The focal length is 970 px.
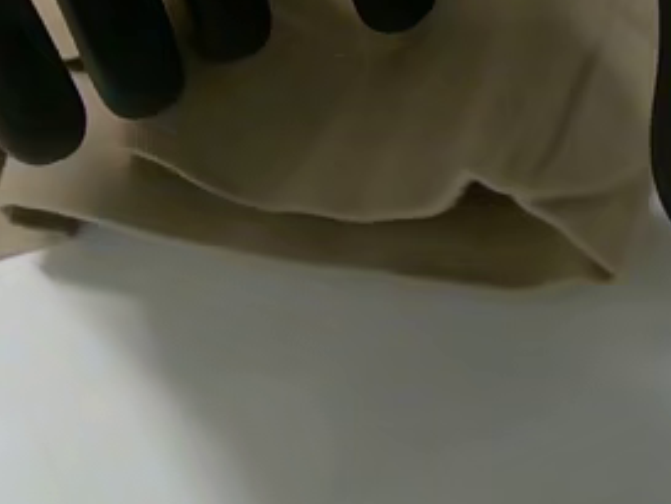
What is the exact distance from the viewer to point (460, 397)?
0.172 m

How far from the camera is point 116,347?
199mm

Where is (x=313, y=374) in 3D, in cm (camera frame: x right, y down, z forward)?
(-0.4, 2.3, 18.2)

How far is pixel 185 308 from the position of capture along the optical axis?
0.199m

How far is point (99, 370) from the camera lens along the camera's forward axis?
0.648ft

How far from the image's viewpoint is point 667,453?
159 millimetres

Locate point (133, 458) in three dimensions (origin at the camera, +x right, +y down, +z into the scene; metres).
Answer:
(-0.038, 0.039, 0.184)

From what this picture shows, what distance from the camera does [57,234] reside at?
219 mm

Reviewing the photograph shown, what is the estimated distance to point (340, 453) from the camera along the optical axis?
17.3cm

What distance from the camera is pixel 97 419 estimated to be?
0.627 ft

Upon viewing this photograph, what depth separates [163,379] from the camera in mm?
191

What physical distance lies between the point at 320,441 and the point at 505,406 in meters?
0.034

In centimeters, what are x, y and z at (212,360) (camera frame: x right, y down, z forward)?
(-2.4, 2.1, 19.0)
